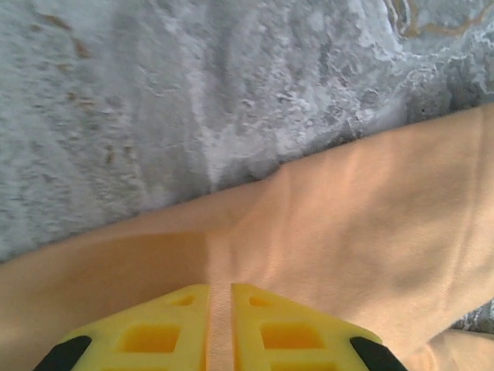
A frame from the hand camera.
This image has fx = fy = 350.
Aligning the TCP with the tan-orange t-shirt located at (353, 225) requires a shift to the right.
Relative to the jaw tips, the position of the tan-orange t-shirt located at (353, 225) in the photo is higher.
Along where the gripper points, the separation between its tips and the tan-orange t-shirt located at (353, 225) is 0.8 inches.
